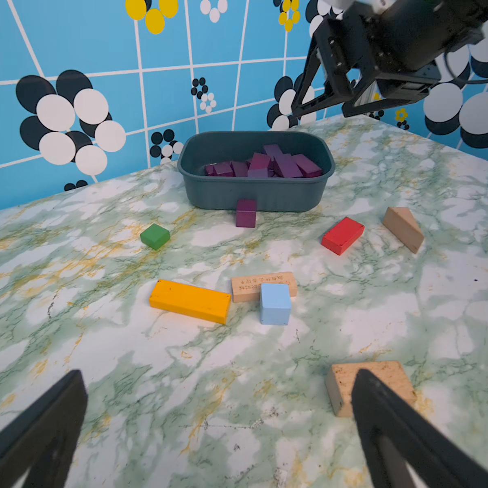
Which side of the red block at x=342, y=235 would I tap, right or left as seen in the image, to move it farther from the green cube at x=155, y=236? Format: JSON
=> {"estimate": "left"}
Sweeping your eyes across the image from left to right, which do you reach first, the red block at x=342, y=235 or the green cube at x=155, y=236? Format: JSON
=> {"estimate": "the green cube"}
